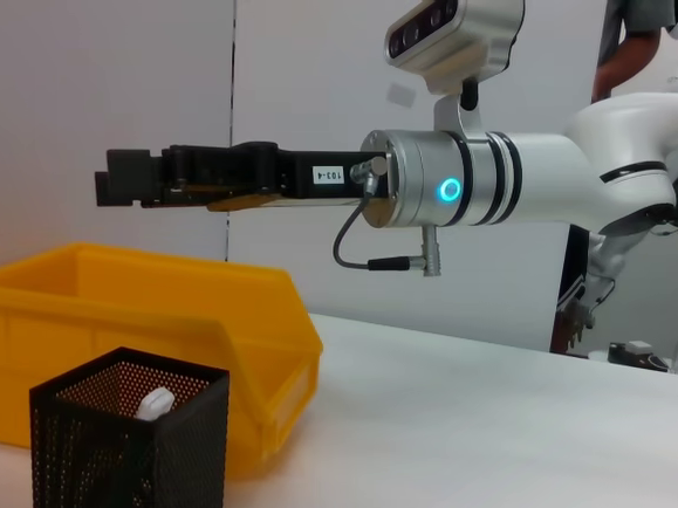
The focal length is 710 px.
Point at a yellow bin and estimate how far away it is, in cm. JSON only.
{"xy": [74, 303], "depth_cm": 45.3}
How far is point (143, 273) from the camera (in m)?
0.581
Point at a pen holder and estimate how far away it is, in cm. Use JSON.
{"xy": [128, 488], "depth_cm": 34.0}
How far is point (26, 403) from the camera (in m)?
0.489
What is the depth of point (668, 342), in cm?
253.3
